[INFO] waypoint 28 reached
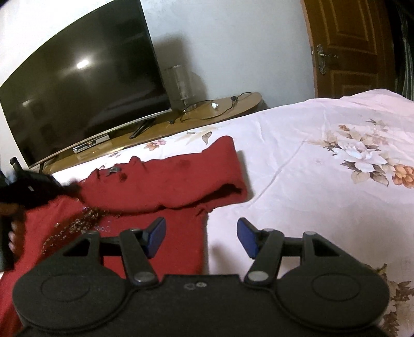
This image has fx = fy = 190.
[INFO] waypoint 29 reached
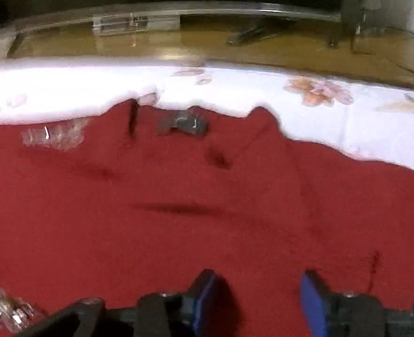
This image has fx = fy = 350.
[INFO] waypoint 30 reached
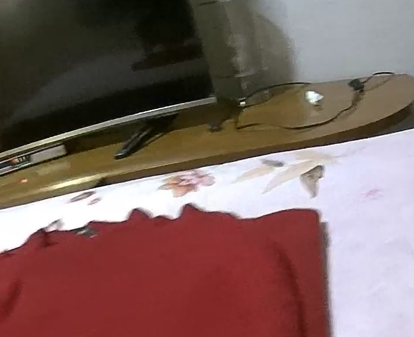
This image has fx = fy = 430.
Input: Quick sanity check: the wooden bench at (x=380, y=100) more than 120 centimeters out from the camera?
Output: no
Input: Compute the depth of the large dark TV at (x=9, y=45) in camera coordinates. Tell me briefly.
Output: 93.3 centimeters or so.
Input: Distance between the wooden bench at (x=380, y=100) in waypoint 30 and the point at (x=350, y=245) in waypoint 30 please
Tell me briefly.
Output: Approximately 72.0 centimeters.
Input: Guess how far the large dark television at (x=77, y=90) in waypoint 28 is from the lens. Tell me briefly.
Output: It's about 79.1 centimeters away.
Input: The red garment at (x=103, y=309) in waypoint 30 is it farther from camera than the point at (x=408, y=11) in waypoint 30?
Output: no
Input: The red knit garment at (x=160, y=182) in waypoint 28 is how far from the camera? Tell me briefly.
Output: Roughly 34.6 centimeters.
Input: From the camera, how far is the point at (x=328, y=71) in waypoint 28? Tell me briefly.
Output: The point at (x=328, y=71) in waypoint 28 sits about 93.3 centimeters away.
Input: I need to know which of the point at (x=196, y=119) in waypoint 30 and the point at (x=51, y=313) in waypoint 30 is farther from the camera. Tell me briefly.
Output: That would be the point at (x=196, y=119) in waypoint 30.
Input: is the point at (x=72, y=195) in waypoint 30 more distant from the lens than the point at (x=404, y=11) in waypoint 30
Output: no
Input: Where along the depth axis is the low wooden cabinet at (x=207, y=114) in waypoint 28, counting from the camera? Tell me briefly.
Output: Somewhere near 93.0 centimeters.
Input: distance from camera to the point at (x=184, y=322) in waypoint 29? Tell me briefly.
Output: 9.9 centimeters.
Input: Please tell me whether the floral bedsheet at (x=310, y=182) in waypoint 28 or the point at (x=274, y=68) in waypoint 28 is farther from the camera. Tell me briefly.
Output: That would be the point at (x=274, y=68) in waypoint 28.
